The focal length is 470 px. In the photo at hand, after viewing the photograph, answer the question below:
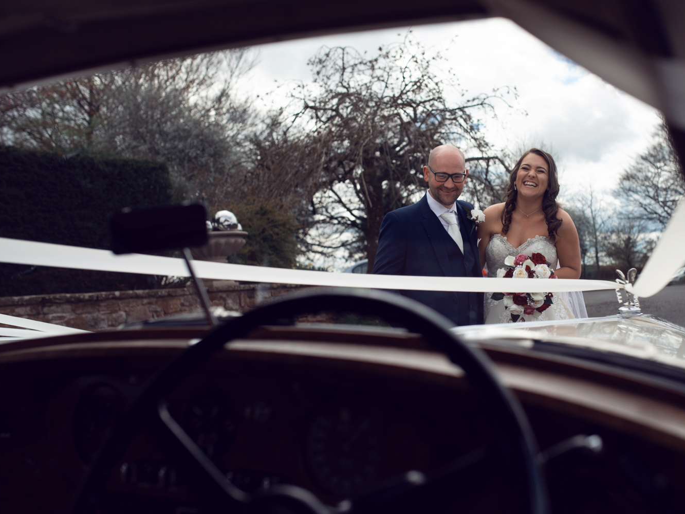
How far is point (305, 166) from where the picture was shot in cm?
972

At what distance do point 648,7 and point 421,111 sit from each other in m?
9.28

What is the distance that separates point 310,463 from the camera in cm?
106

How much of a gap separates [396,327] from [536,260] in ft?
9.11

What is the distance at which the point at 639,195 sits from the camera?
46.2 feet

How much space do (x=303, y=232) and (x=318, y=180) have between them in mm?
1430

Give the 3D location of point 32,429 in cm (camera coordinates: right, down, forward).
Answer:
(-98, 54, 149)

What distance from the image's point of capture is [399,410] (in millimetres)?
1039

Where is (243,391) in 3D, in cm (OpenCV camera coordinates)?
(-25, 34, 120)

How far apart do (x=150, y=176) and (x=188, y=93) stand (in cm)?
613

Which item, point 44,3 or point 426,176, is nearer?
point 44,3

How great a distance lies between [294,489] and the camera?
80cm

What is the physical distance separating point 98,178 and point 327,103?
444cm

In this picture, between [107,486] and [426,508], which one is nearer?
[426,508]

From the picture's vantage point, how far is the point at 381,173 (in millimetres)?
9875

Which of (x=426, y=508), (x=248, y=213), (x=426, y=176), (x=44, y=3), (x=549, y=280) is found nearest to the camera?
(x=426, y=508)

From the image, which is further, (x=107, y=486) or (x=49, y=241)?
(x=49, y=241)

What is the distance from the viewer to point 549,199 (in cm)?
378

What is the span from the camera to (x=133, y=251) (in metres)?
1.01

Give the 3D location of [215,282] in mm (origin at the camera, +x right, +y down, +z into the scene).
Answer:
(-2092, 424, 7762)

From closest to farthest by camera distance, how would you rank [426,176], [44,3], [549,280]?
[44,3] → [549,280] → [426,176]

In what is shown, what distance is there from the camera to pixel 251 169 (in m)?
10.6

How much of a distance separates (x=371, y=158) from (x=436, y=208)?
21.5 feet
